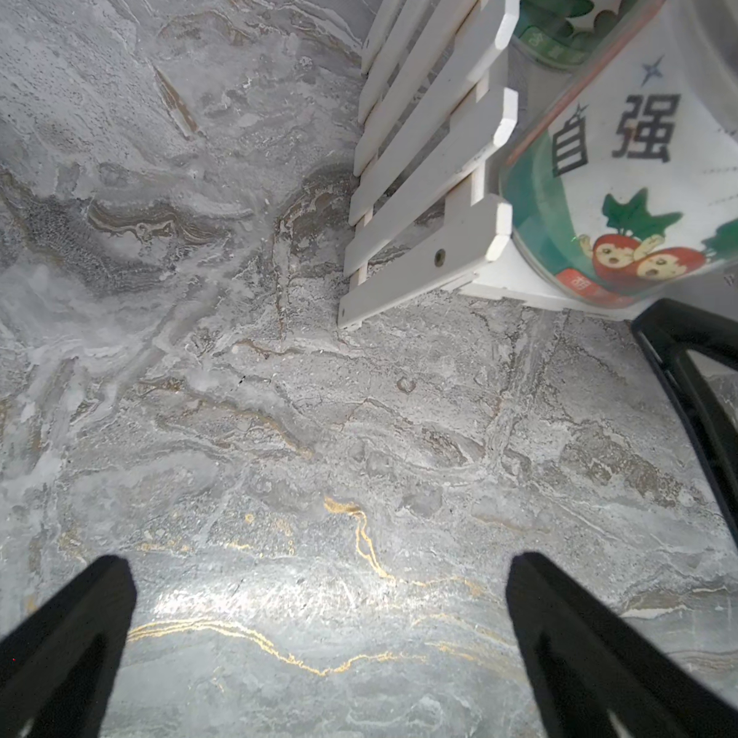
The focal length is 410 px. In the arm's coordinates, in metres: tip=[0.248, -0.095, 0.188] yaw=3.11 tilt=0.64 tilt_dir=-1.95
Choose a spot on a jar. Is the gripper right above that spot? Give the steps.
Jar: at (730, 131)
Spot straight below the gripper: (252, 467)
Offset right in the image ≈ 0.102 m
Offset up in the image ≈ 0.102 m
Image right, in the arm's axes = (cos(yaw), sin(yaw)) = (cos(3.11), sin(3.11)) = (-1.000, 0.032)
Image up, in the arm's axes = (-sin(yaw), cos(yaw)) = (-0.032, -1.000)
Move = offset right · image right + offset up · image up = 0.102 · (-1.000, 0.032) + 0.102 · (-0.032, -1.000) = (-0.105, -0.099) m
New position = tip + move = (0.248, -0.095) + (-0.105, -0.099) = (0.143, -0.194) m
Length of the move = √((-0.105)² + (-0.099)²) = 0.144 m
Lined up (within 0.02 m)? 0.144 ≥ 0.02, so no
